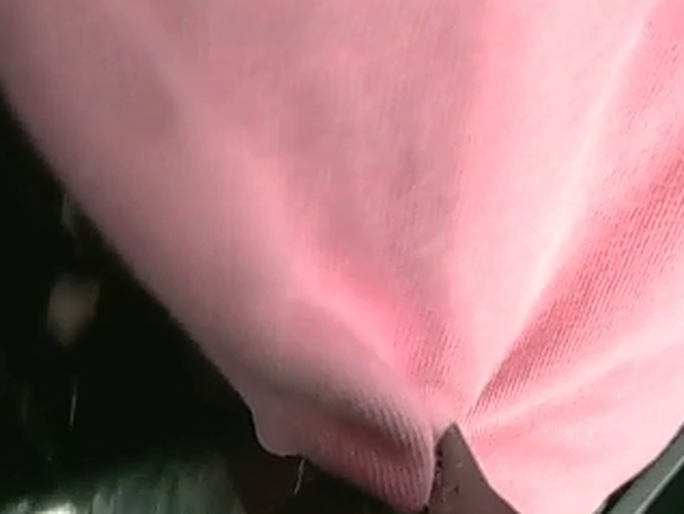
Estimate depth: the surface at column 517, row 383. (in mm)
Looking through the camera, the surface at column 517, row 383 is about 140 mm away.

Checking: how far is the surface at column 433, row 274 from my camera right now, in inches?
The depth of the surface at column 433, row 274 is 4.5 in.

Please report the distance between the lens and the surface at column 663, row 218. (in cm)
The surface at column 663, row 218 sits 14.8 cm from the camera.

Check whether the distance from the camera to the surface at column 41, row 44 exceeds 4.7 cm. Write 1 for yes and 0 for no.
1

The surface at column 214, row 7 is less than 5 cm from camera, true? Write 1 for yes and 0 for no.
0

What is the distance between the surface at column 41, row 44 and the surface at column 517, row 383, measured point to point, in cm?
Going straight from the surface at column 41, row 44 to the surface at column 517, row 383 covers 9.3 cm.

